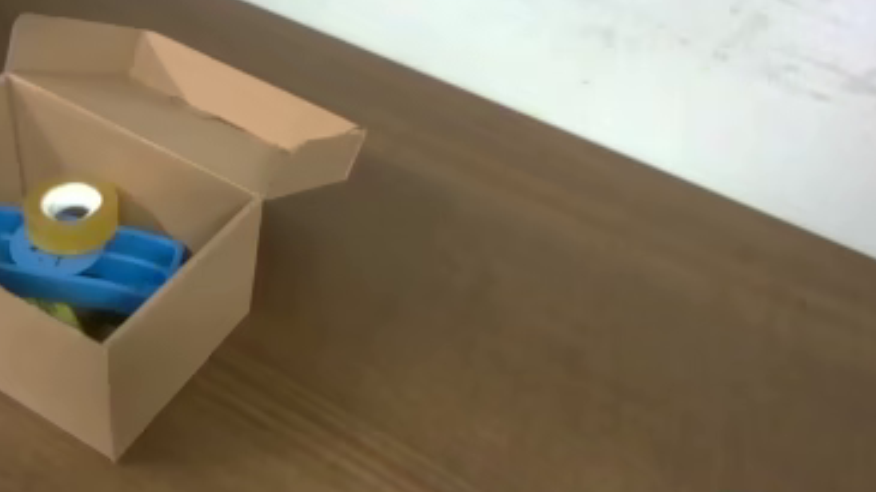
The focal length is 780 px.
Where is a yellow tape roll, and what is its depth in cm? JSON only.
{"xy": [70, 205], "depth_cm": 47.8}
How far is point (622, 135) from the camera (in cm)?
70.1
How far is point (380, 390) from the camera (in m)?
0.48
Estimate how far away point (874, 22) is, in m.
0.56
